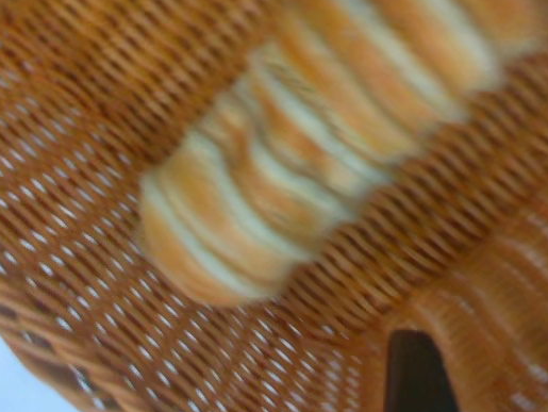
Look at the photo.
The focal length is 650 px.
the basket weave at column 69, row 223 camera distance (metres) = 0.213
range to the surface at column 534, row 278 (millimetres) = 203
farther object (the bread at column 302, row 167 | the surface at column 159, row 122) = surface at column 159, row 122
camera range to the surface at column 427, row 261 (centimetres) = 24.7
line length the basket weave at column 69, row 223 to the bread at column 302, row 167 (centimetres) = 7.8
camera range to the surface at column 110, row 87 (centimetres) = 24.5
